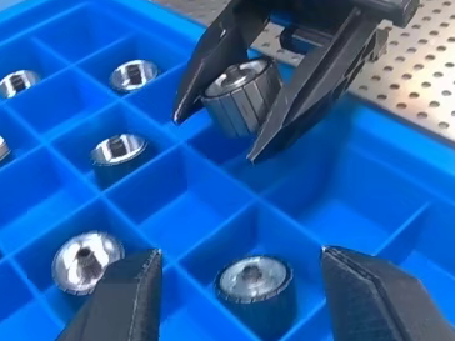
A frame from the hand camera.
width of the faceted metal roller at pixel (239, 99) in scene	1.3 inches.
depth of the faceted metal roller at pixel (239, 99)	8.1 inches.
